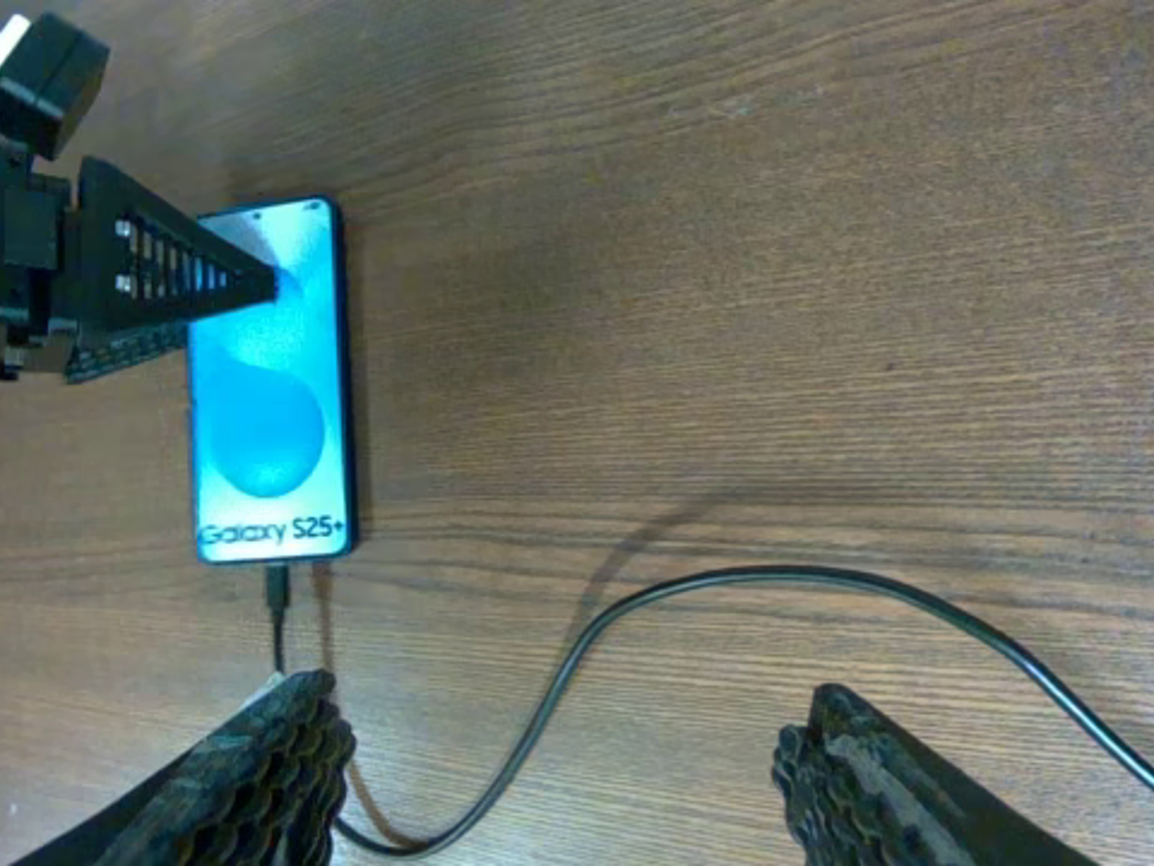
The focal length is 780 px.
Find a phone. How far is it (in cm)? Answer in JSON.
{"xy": [275, 508], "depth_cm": 34.5}
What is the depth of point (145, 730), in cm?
39.7
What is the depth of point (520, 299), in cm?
30.7
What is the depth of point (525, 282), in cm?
30.6
